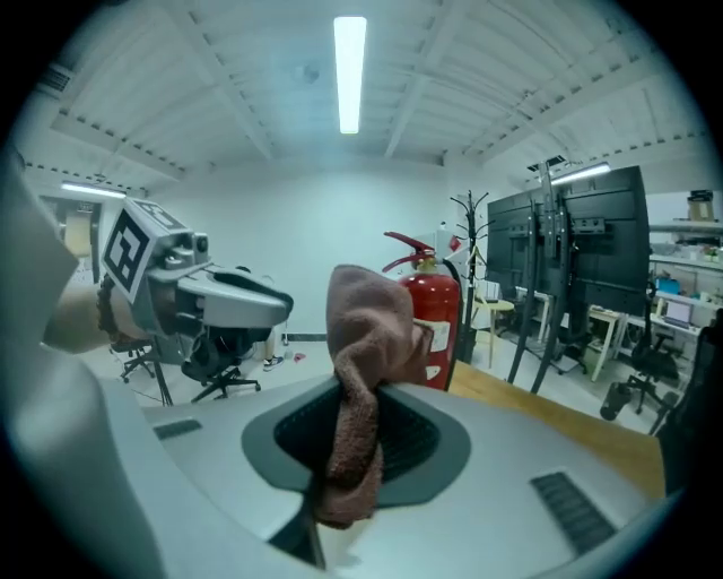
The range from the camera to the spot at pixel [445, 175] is 87.1 inches.
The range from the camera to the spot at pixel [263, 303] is 5.4 inches.
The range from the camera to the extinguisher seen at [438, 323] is 11.0 inches.
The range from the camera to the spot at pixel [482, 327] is 94.1 inches.
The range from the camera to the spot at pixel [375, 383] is 3.7 inches.
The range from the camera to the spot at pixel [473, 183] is 83.1 inches.
